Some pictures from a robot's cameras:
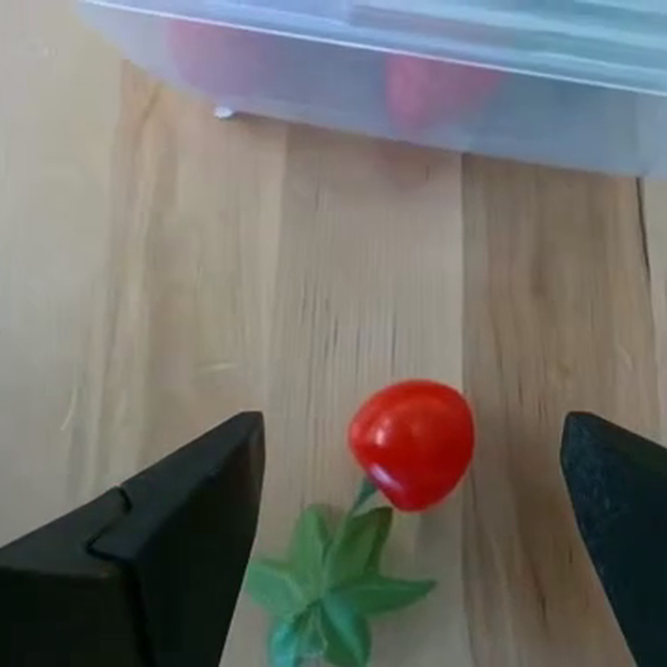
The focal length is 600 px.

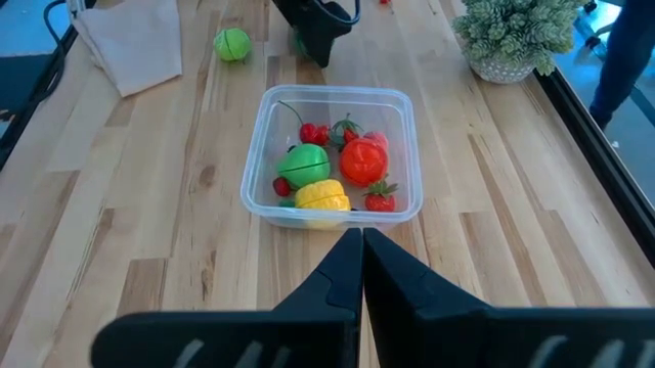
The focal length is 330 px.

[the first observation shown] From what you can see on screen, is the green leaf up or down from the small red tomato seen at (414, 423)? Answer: down
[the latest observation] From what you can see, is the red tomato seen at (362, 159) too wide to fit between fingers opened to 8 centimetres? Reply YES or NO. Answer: NO
